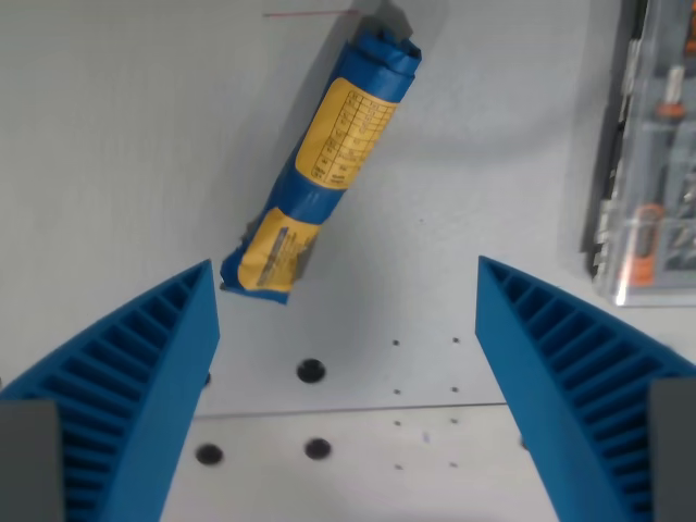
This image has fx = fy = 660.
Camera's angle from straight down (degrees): 26°
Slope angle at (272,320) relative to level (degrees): 0°
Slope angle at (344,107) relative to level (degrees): 31°
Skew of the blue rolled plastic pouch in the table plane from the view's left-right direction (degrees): 62°
